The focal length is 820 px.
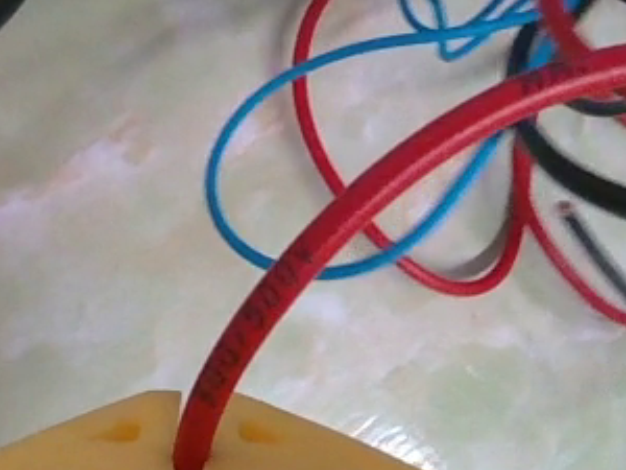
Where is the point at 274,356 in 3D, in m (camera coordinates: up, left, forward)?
(-0.023, 0.008, 0.164)

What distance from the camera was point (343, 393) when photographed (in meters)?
0.170

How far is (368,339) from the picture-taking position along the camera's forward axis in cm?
17.5

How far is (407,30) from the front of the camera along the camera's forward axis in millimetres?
190

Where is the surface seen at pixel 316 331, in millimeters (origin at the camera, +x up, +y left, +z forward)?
(-19, 0, 169)

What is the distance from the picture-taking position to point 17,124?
0.470 ft

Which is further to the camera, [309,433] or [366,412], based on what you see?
[366,412]

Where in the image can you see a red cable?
(389,184)

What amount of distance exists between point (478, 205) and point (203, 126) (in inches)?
2.67

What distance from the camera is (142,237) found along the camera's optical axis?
0.153 meters

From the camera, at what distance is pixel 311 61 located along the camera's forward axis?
17.2 centimetres

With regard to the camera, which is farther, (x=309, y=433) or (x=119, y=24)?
(x=119, y=24)

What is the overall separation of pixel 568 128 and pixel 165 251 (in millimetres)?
109

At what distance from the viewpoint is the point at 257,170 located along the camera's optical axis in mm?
167

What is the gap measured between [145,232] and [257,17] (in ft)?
0.173

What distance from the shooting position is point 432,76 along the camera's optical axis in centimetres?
19.2

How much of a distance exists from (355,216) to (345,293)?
4.21 inches
